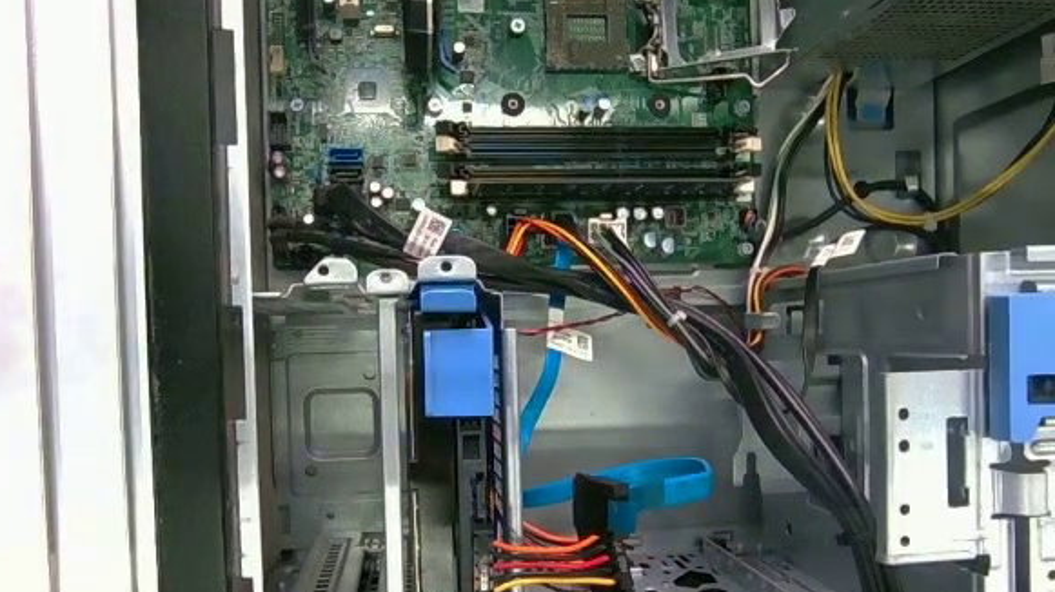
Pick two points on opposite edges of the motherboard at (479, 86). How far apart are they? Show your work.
True size ~ 24.5 cm
Edge pixels: (266, 86), (752, 86)
Size in pixels = 752 - 266 = 486 px
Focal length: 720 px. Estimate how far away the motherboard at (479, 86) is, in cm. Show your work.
Distance from the camera = focal length * true size / size in pixels = 720 * 24.5 / 486 = 36.3 cm
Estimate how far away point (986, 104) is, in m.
0.357
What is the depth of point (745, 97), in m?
0.369
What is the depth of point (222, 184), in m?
0.199
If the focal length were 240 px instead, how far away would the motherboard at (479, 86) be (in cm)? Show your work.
Distance from the camera = focal length * true size / size in pixels = 240 * 24.5 / 486 = 12.1 cm
